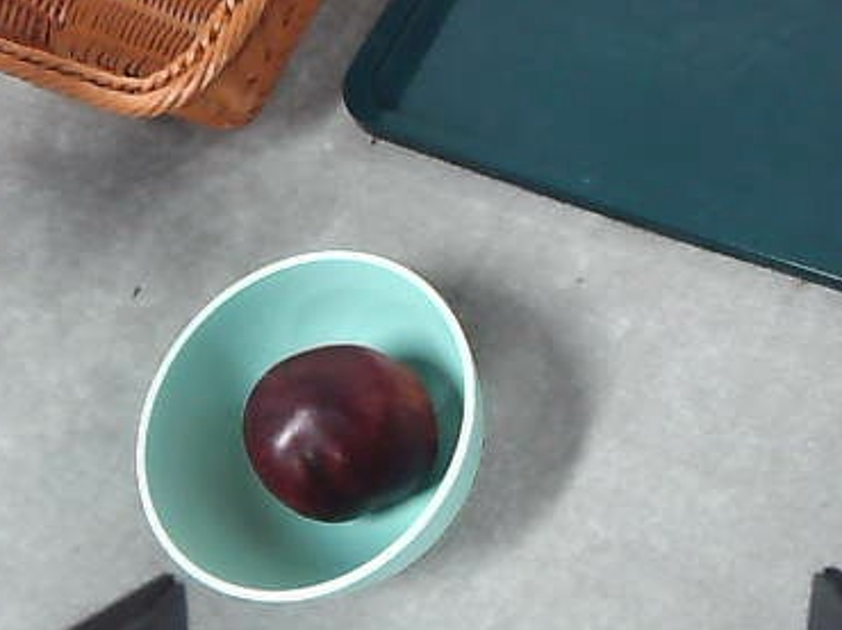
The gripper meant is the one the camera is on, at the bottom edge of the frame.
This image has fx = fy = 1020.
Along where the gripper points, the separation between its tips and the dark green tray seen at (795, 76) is twelve inches.
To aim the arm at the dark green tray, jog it four inches right and one inch up.
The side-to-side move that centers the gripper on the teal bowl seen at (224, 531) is four inches left.
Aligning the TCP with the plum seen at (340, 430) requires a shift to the left.
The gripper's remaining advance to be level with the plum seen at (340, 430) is eight inches.
